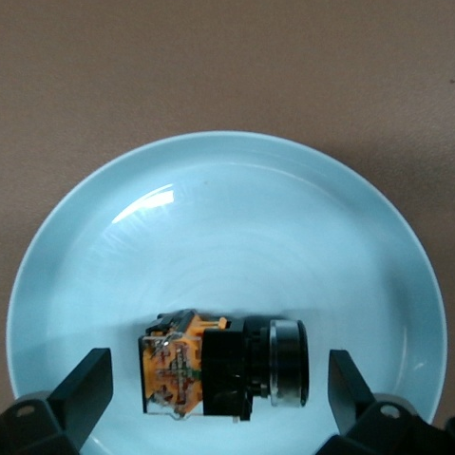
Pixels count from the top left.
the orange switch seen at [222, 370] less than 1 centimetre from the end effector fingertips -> Nope.
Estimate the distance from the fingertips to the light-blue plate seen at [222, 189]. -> 8.0 centimetres.
